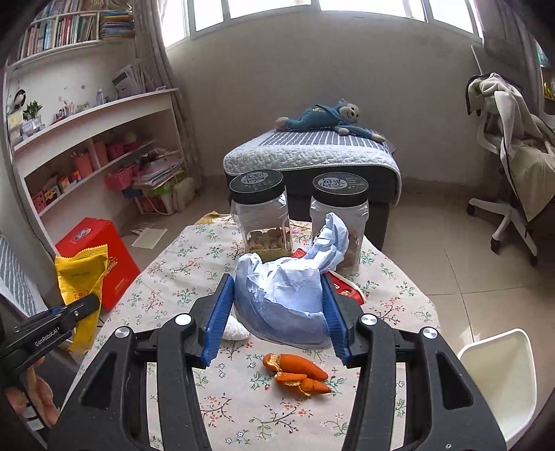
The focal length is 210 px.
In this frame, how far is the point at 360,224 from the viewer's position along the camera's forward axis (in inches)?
12.55

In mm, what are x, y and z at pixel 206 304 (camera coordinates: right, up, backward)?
(-31, -34, -86)

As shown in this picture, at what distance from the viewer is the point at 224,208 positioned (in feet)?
3.86

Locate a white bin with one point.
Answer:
(502, 374)

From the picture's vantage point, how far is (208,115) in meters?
1.17

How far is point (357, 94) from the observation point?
0.91 meters

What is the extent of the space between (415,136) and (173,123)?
1.43m

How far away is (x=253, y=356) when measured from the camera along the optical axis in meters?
0.27

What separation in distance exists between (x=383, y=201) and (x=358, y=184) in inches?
12.57

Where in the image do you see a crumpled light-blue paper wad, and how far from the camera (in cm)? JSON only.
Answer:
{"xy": [284, 298], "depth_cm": 10.0}

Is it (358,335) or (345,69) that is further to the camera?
(345,69)

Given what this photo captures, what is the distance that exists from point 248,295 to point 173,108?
1387 millimetres

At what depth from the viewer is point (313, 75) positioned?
2.969 feet

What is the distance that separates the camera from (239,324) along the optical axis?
0.29 meters

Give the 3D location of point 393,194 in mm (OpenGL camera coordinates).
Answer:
(337, 93, -556)

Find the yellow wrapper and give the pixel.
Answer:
(80, 277)

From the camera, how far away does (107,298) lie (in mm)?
623

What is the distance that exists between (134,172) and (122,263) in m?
0.65

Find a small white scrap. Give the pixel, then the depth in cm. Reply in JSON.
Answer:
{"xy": [236, 329], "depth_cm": 28.5}

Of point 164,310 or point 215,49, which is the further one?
point 215,49

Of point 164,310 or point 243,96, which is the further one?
point 243,96
